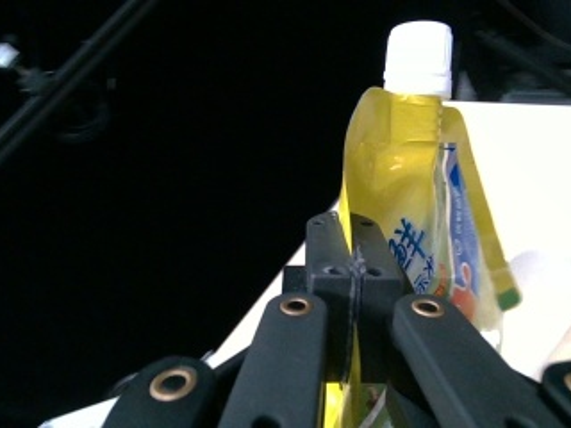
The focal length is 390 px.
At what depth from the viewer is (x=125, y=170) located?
94.4cm

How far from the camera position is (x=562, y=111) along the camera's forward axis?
411mm

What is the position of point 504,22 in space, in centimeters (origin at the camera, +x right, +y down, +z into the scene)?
(73.3, -64.4, 126.4)

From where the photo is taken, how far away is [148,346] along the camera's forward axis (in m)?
1.118

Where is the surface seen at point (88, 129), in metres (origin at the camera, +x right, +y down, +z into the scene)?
(-0.437, -0.189, 0.875)

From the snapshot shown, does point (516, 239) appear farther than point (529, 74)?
No

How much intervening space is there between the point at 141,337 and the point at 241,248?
372 mm

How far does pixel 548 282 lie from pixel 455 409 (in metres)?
0.263

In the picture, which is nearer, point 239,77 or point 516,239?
point 516,239

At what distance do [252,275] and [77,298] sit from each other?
47.4cm

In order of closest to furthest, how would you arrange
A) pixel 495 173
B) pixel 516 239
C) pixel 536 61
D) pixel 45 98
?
1. pixel 516 239
2. pixel 495 173
3. pixel 45 98
4. pixel 536 61

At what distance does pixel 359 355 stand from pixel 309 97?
3.593 ft

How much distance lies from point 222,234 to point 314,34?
0.614 m

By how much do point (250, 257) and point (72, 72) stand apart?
0.657m

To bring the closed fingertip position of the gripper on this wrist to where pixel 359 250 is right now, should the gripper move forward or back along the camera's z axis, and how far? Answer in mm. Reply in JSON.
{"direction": "back", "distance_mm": 22}

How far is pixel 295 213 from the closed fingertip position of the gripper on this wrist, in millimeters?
1095

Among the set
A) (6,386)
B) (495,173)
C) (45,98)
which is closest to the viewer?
(495,173)

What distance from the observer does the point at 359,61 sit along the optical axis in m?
1.163

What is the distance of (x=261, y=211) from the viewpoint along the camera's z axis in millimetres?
1146

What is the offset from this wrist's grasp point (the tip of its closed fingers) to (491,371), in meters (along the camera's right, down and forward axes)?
(0.016, 0.016, -0.058)

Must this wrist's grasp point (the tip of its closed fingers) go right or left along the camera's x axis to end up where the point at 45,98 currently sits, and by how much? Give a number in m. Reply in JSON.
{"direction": "left", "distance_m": 0.500}

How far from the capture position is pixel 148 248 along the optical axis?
3.382 feet

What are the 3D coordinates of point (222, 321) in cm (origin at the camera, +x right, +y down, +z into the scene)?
(-19.4, 33.4, 120.5)

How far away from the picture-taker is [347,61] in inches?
44.85

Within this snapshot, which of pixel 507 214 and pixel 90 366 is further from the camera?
pixel 90 366

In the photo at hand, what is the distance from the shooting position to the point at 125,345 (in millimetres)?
1086

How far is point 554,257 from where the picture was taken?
0.799 feet
